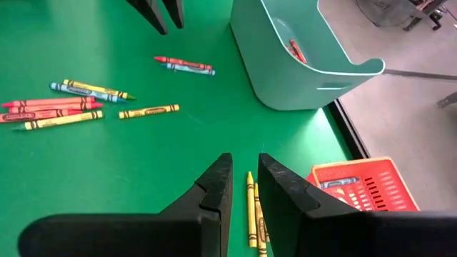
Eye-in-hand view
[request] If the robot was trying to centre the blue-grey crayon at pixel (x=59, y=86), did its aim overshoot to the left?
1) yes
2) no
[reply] 2
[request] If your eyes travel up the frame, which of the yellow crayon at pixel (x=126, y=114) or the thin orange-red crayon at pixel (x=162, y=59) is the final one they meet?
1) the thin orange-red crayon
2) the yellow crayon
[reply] 1
